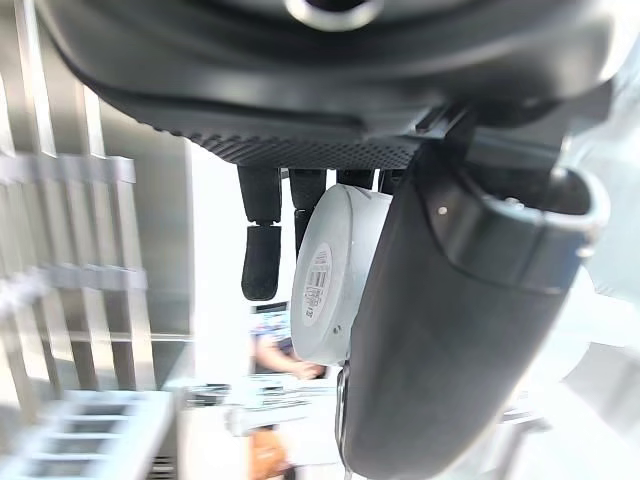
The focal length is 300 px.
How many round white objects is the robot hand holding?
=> The hand is holding one round white object.
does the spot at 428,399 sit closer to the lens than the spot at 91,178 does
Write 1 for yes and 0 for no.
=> 1
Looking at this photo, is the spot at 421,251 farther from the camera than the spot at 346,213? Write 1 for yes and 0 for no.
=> 0
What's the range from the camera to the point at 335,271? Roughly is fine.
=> 10cm
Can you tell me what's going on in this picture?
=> A black robotic hand is gripping a round white object with a printed label, with a metal rack and a blurry, bright room behind it.
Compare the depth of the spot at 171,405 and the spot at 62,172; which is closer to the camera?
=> the spot at 62,172
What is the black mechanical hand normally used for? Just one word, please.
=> Grasping
